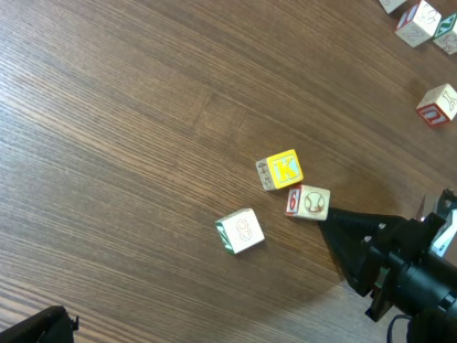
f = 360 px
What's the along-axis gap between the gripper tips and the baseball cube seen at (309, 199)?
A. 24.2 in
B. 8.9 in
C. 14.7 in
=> B.
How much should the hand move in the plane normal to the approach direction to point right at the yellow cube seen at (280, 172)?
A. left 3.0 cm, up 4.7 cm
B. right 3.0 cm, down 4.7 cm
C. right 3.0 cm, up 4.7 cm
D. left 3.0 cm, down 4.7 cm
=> B.
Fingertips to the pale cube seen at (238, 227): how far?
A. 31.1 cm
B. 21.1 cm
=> B.
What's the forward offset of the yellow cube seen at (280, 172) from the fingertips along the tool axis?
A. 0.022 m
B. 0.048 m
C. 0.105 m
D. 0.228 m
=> D.
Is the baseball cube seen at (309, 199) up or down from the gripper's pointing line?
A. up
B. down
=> B.
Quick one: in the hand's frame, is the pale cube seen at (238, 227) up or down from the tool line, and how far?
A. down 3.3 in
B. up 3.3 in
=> A.
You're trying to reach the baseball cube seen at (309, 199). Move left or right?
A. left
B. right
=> B.
